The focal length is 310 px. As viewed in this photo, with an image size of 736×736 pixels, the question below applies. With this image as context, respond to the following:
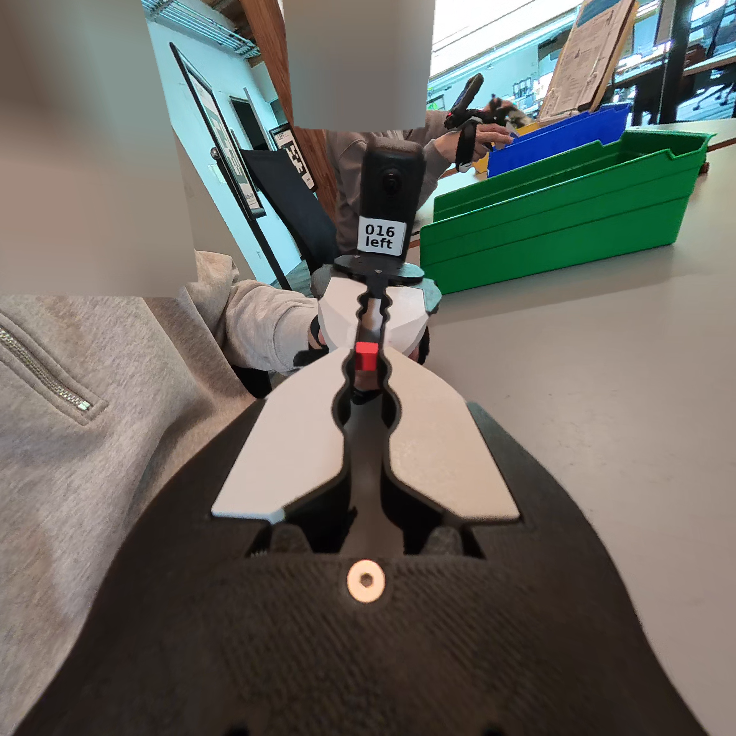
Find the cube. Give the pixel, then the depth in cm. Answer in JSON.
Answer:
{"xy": [366, 355], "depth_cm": 14.2}

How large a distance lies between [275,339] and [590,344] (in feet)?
1.001

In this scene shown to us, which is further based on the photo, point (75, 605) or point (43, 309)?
point (43, 309)

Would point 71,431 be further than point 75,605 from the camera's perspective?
Yes

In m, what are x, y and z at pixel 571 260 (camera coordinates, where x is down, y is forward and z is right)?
(-0.133, 0.384, 0.253)

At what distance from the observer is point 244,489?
0.069m

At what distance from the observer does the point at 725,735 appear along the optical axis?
0.331 feet

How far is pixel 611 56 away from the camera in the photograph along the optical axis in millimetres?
808

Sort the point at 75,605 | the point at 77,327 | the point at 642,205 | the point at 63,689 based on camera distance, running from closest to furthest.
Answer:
the point at 63,689
the point at 75,605
the point at 77,327
the point at 642,205

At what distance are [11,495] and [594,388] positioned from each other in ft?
1.218

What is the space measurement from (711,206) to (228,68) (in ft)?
20.670

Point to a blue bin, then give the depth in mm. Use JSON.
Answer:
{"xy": [557, 135], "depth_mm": 702}

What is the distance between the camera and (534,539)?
2.41 inches

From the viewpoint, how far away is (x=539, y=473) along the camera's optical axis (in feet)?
0.245

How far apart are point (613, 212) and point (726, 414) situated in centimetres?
26.0

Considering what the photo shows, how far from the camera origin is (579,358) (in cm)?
26.0

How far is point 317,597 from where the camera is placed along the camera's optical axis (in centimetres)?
4.9

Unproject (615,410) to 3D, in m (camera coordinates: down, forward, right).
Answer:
(0.029, 0.209, 0.167)

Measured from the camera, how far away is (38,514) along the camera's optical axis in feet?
0.575
